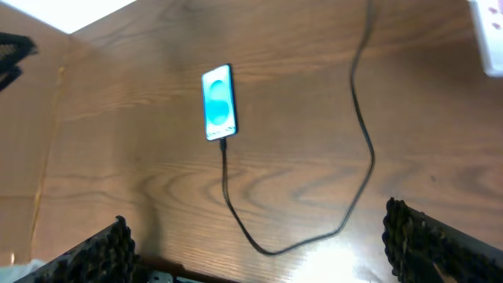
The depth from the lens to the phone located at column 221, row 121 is 52.7 cm.
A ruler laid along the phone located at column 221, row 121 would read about 15.4 cm.
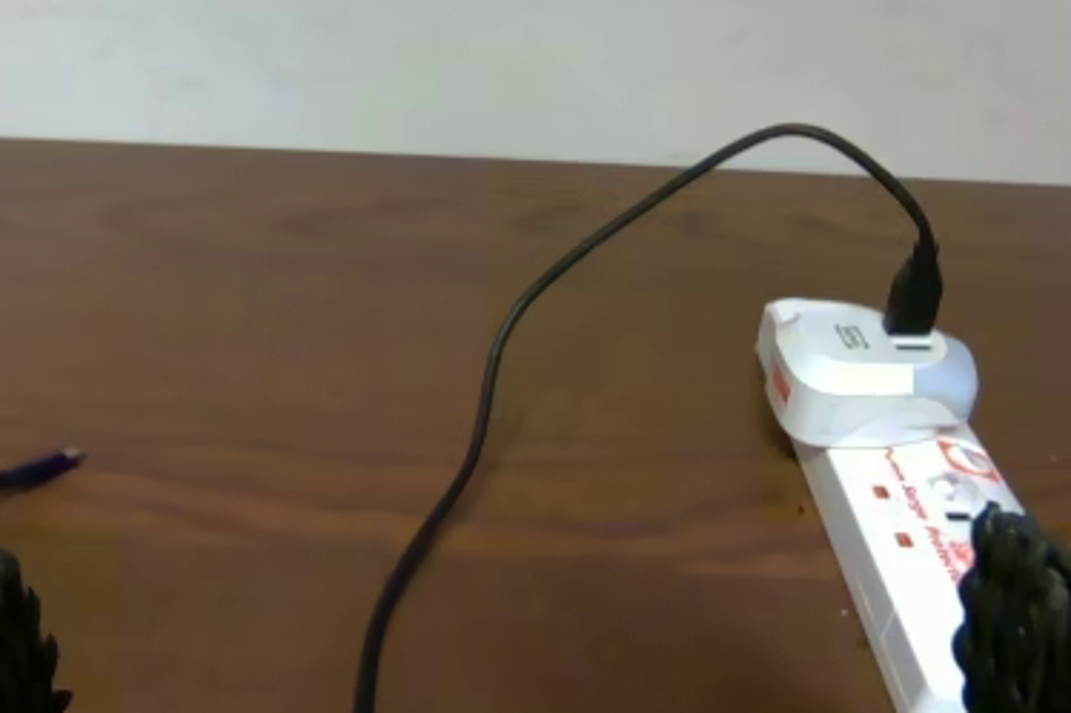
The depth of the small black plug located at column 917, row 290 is 33.3 cm.
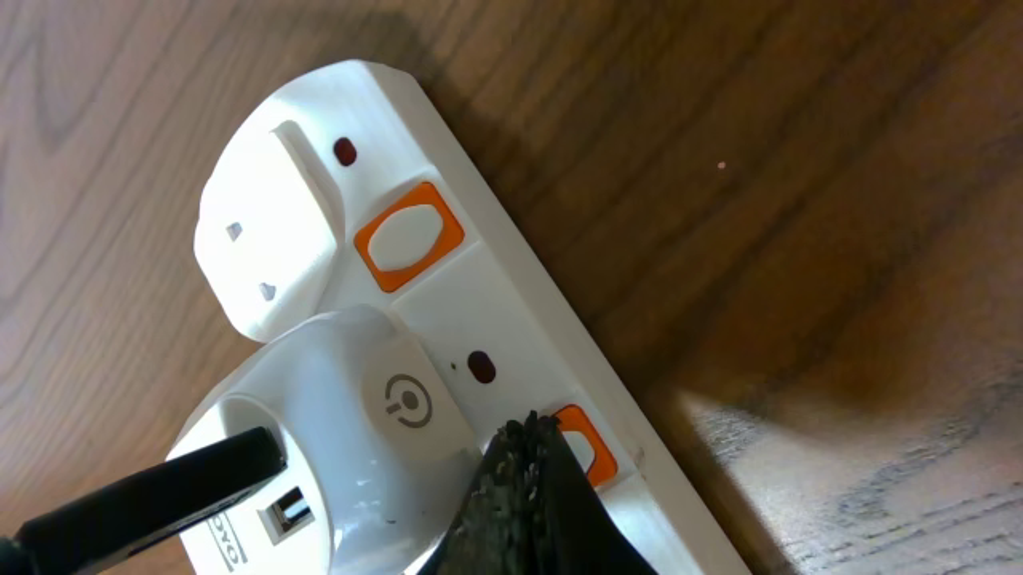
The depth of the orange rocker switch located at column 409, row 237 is 10.8 cm.
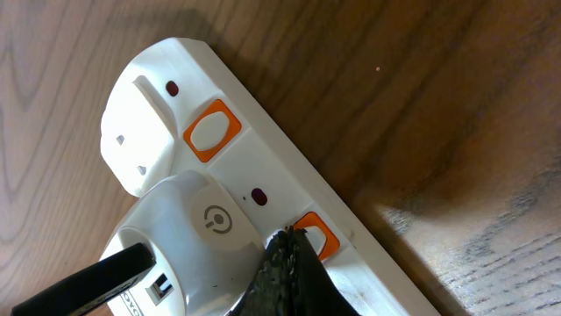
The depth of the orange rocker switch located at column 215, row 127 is 10.8 cm.
